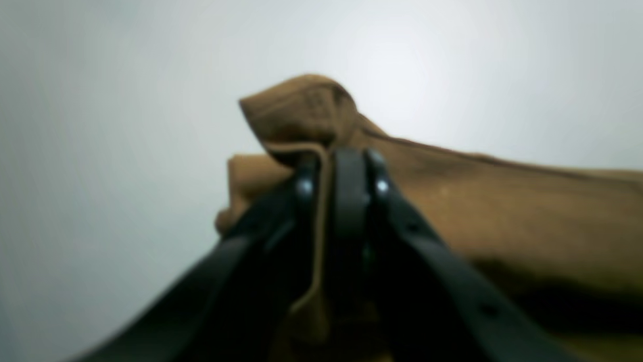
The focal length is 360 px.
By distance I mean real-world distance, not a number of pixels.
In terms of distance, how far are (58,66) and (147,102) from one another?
0.06 meters

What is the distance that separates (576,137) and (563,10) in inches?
2.81

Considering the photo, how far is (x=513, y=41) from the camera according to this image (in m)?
0.18

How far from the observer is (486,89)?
0.575 feet

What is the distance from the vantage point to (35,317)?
0.522ft

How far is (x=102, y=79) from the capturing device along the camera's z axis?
0.621 feet

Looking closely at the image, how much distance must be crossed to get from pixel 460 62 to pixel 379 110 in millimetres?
49

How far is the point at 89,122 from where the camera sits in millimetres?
184

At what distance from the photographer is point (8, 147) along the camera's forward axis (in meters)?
0.18

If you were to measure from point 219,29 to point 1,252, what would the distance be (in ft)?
0.49

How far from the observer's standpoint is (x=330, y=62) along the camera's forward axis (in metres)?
0.18

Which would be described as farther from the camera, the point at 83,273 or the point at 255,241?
the point at 83,273

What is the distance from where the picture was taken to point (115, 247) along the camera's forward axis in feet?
0.55

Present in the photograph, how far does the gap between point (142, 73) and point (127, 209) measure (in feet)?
0.23

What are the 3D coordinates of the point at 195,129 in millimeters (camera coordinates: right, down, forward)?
(-61, -25, 178)

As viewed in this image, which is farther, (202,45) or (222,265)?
(202,45)

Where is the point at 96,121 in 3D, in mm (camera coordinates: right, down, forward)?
(-113, -30, 184)

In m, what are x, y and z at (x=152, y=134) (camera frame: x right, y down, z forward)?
(-0.083, -0.023, 0.180)

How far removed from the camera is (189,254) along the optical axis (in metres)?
0.16

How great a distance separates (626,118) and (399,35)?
116 mm

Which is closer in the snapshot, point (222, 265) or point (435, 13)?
point (222, 265)
